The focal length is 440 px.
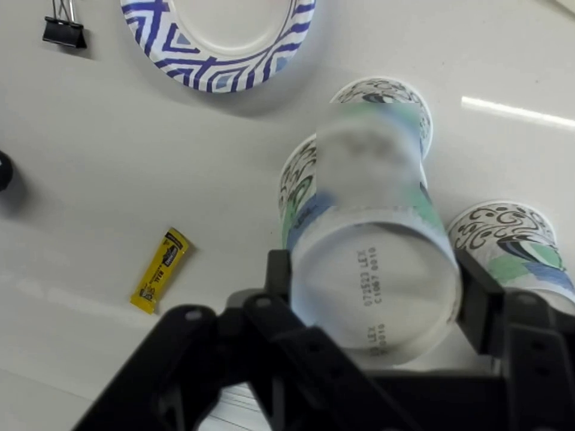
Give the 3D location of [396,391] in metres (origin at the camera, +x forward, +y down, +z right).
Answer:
(0.091, 0.037, 0.023)

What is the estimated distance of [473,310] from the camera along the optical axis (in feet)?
0.461

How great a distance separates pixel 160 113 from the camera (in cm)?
39.5

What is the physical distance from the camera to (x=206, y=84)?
1.105 feet

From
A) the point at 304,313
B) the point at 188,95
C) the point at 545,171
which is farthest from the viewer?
the point at 188,95

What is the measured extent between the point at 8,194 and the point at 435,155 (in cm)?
43.6

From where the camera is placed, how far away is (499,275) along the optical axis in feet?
0.909

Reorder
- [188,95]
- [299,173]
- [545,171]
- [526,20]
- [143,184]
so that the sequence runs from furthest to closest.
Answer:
[143,184] → [188,95] → [545,171] → [526,20] → [299,173]

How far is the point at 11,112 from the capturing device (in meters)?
0.433

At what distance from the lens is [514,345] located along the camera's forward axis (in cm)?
9.6

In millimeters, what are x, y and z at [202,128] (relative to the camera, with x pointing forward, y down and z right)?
(391, -77, -75)

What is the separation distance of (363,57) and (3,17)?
0.324m

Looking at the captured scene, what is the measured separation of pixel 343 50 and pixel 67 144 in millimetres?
279

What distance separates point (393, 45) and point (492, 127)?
97 mm

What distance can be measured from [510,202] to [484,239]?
0.056m

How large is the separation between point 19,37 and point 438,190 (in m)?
0.395

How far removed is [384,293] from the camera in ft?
0.503

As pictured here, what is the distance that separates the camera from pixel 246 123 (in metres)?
0.379

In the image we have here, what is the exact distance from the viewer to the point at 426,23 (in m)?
0.320

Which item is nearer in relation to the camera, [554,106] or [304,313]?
[304,313]

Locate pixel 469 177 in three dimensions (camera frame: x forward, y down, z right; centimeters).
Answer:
(35.3, -3.1, 14.6)

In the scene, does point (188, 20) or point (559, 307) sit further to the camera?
point (188, 20)
